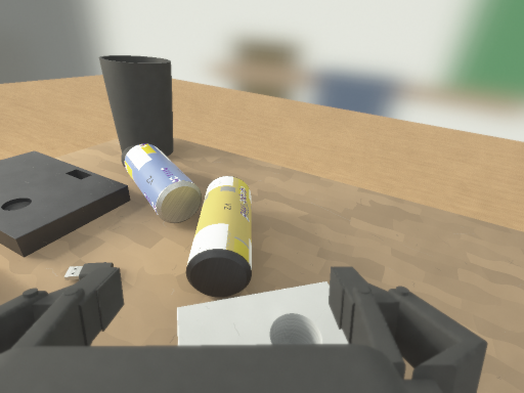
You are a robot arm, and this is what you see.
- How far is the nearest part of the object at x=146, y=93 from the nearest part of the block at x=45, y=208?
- 8.9cm.
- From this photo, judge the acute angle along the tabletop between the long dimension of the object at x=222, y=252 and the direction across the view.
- 88°.
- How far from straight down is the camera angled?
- 60°.
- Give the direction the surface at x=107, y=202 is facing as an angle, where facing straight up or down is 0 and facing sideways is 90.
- 89°.
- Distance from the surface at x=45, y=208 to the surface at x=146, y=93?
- 20.9cm.
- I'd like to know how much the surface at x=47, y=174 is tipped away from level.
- 0°.
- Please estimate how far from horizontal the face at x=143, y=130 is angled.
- 87°.
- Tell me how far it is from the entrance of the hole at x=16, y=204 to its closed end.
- 0.5cm.
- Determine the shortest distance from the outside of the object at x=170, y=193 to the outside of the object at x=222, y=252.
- 0.4cm.
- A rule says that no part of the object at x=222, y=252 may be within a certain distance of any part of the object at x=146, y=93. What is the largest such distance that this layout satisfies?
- 18.1cm.
